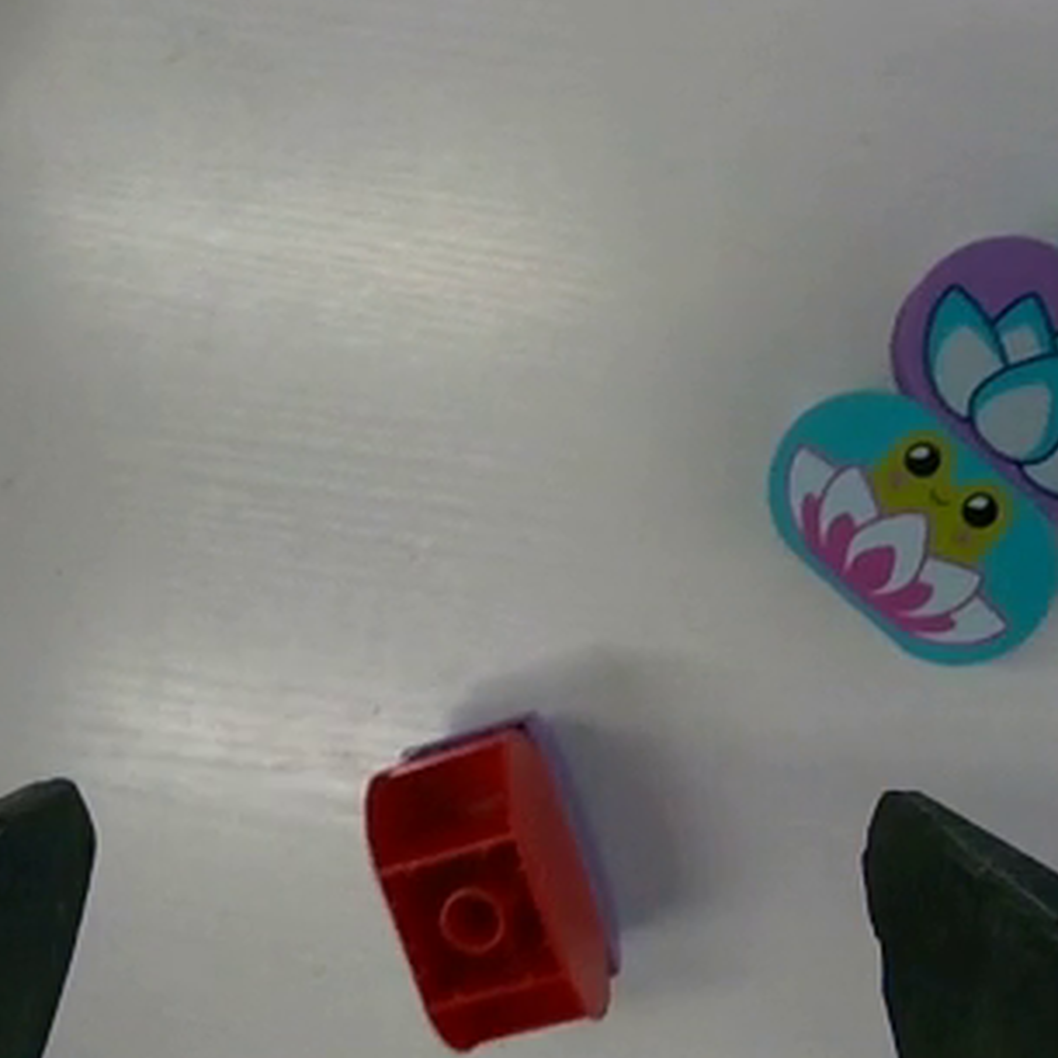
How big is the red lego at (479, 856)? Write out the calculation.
Real span ≈ 6.1 cm
Opposite edges: (442, 744), (536, 1027)
Apparent span = √((536 - 442)² + (1027 - 744)²) = 298 px
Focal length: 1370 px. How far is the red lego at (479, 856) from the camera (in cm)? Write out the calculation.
Depth = focal length · real span / apparent span = 1370 · 6.1 / 298 = 28.0 cm
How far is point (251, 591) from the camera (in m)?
0.333
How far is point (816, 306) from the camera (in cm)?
29.6
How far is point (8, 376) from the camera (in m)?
0.337
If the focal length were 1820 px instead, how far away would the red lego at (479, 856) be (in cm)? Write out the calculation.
Depth = focal length · real span / apparent span = 1820 · 6.1 / 298 = 37.3 cm
